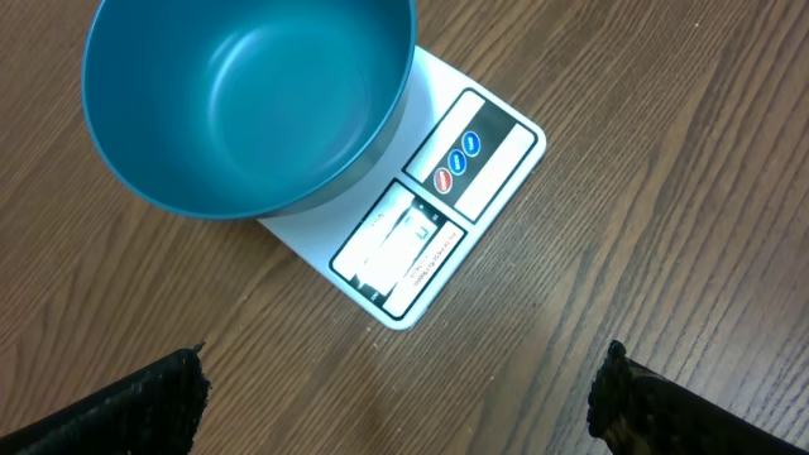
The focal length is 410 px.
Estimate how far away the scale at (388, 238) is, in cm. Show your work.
Real size ≈ 15.2 cm
Edges: (330, 281), (486, 90)
Size in pixels = √((486 - 330)² + (281 - 90)²) = 247 px
Distance = focal length × real size / size in pixels = 410 × 15.2 / 247 = 25.2 cm
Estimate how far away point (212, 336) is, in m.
0.273
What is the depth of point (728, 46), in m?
0.258
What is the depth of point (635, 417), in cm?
8.2
